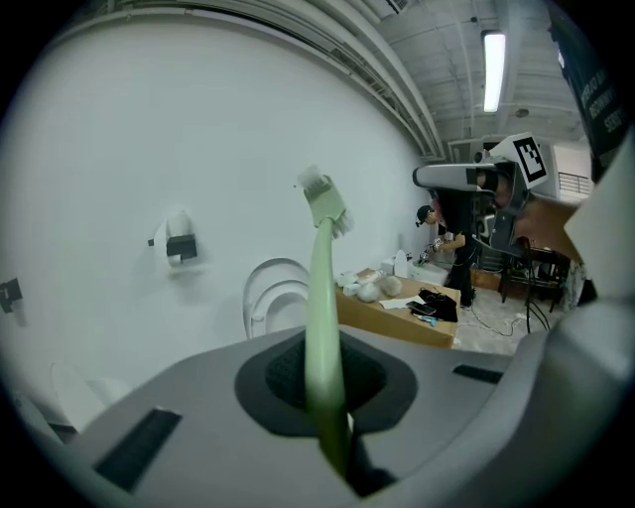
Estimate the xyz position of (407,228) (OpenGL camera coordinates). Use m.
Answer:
(1.307, 0.365, -2.004)

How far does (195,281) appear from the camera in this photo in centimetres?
53.0

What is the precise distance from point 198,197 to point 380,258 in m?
1.536

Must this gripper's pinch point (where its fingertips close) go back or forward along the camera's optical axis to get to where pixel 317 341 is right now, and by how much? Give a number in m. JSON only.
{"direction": "back", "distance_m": 0.027}

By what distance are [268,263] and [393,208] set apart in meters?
1.594

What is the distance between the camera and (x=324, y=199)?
203mm

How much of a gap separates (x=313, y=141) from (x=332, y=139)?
20.2cm

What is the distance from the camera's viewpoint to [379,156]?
134.2 centimetres

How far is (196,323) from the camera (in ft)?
1.748

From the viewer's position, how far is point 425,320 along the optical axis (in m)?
0.588

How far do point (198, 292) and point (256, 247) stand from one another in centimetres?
33.4

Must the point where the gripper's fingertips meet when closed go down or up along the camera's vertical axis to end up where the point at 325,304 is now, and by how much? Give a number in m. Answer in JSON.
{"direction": "up", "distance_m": 0.019}

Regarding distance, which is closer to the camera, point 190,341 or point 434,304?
point 190,341

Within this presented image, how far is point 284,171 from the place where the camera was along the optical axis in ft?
2.399

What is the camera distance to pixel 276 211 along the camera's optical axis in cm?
73.6

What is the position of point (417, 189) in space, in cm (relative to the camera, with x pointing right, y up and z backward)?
(176.7, 115.9, -227.9)

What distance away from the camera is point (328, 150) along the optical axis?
35.83 inches

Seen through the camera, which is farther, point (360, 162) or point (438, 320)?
point (360, 162)

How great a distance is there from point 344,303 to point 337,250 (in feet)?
1.215

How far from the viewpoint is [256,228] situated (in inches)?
26.84

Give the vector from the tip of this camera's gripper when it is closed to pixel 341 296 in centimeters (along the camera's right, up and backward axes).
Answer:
(13.3, -21.0, -77.9)

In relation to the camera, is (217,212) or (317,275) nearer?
(317,275)

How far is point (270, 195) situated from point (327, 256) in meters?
0.694

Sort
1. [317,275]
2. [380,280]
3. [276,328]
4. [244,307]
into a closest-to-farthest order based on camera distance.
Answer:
[317,275]
[244,307]
[276,328]
[380,280]

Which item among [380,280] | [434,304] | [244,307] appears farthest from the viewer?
[380,280]

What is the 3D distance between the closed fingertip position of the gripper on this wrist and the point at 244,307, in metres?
0.504

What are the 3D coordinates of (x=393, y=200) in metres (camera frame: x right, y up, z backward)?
(0.879, 0.620, -1.601)
